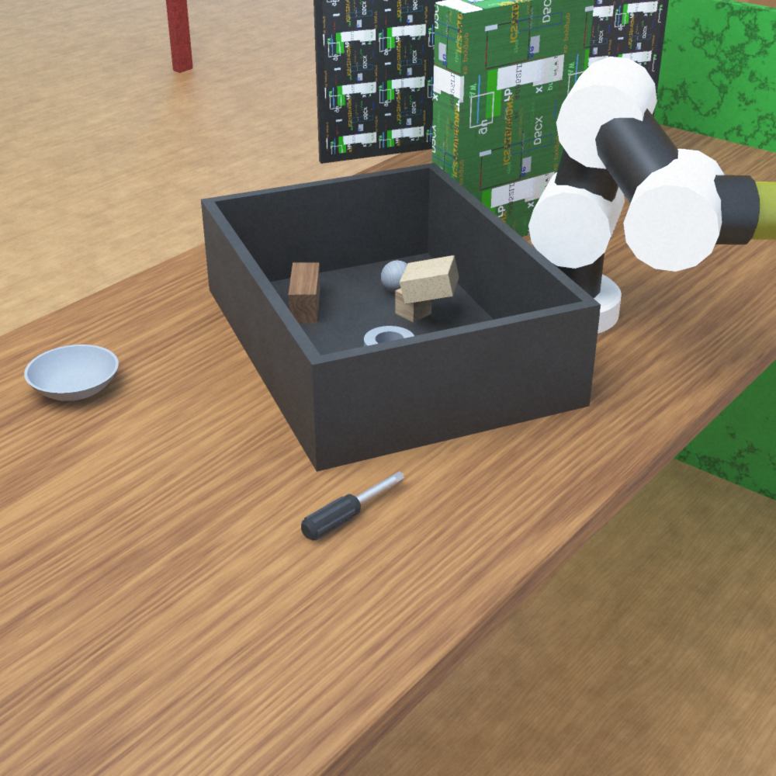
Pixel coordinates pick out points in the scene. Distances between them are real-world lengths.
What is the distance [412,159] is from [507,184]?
327mm

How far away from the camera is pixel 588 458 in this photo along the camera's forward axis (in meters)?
1.13

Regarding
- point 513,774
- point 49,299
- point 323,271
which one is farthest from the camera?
point 49,299

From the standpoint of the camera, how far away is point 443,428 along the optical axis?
114.1 cm

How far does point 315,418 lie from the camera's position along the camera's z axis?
1075mm

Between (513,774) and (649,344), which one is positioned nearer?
(649,344)

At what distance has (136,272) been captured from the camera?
283.2 cm

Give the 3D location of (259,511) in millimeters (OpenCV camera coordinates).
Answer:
(-117, 113, 1056)

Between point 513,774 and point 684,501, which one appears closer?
point 513,774

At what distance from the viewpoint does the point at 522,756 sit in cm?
160.0

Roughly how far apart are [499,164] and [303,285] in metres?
0.31

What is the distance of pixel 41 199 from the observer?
3.21m

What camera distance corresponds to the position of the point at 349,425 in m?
1.09

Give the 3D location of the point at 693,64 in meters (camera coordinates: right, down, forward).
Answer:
(0.482, -0.511, 1.828)

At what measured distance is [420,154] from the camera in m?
1.79

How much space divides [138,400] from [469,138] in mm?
522

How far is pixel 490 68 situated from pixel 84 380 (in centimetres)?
60.1
